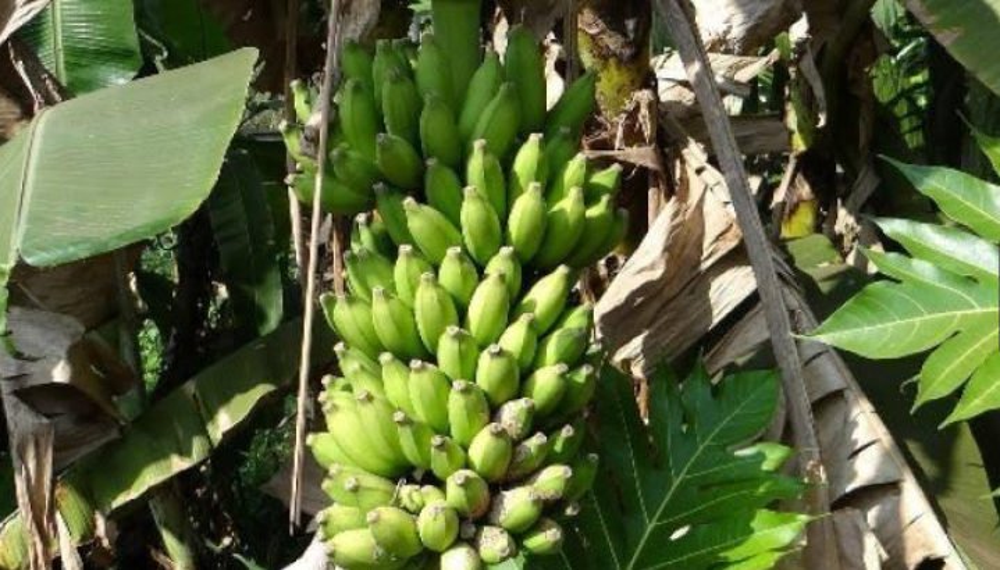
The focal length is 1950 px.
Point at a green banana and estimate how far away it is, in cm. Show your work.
Location: (526, 77)
Edges: (518, 25), (536, 129)
Size in pixels = sqrt((536 - 518)**2 + (129 - 25)**2) = 106 px
True size ~ 11.0 cm
Distance from the camera = focal length * true size / size in pixels = 1950 * 11.0 / 106 = 202.4 cm
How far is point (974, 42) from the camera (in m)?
2.14
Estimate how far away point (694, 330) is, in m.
2.25
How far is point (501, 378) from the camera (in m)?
1.87
